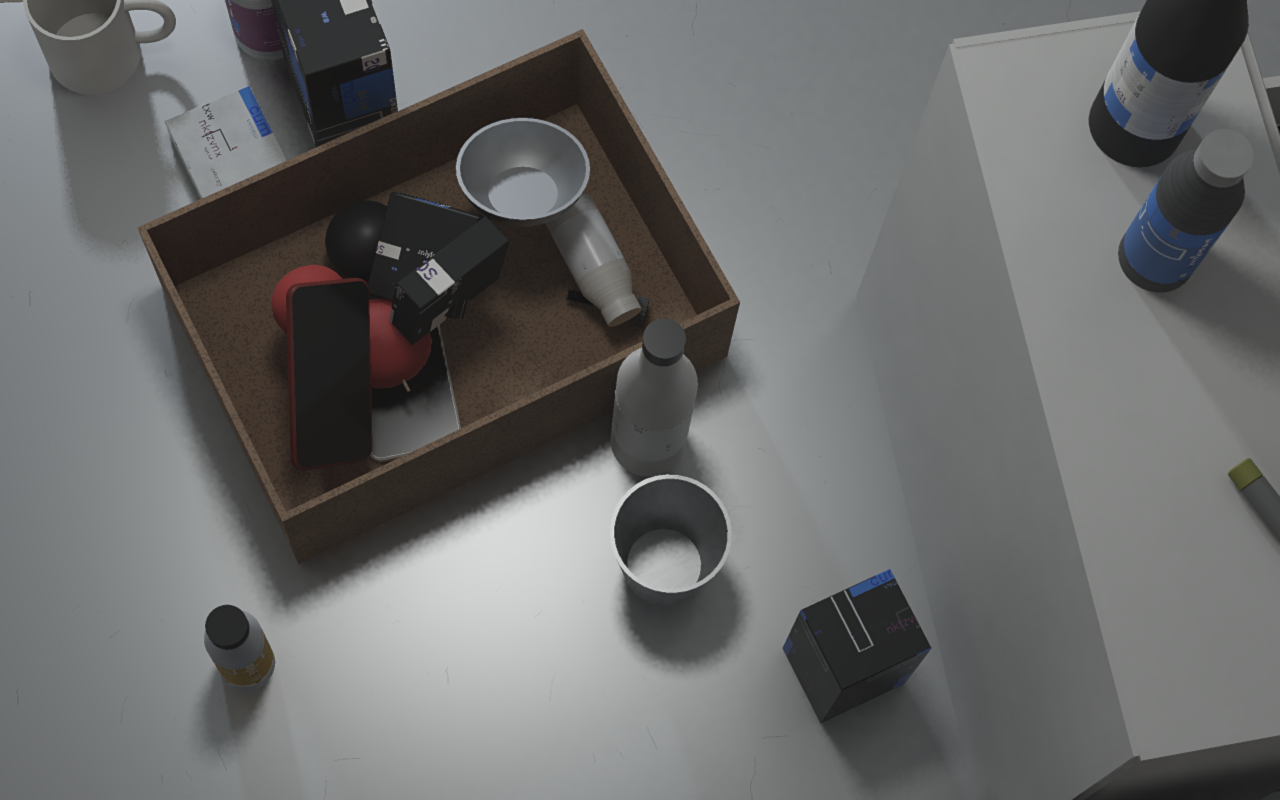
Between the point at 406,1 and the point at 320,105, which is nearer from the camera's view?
the point at 320,105

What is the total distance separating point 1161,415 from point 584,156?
0.563m

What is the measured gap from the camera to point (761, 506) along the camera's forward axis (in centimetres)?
176.6

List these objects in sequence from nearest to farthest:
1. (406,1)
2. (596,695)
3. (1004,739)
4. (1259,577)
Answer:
(1259,577) → (1004,739) → (596,695) → (406,1)

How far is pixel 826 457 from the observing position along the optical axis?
1.782 meters

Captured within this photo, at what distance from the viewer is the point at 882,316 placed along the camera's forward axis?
5.727ft

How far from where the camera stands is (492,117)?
1814 mm

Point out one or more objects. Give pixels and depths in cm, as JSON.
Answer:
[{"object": "cup", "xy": [669, 537], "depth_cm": 175.0}, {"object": "mug", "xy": [99, 49], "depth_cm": 179.4}]

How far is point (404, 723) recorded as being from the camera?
1.697 meters

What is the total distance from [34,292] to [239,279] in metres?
0.164

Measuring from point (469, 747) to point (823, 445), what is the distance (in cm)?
36.9

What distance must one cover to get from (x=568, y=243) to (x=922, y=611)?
1.318ft

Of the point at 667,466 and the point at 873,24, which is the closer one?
the point at 667,466

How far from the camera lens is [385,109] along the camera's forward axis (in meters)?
1.785

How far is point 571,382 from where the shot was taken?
1.666 metres

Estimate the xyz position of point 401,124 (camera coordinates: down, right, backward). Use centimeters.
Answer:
(-21.5, -18.6, -174.3)

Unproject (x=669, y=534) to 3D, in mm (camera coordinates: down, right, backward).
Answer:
(105, 23, -1751)

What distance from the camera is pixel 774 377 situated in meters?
1.803
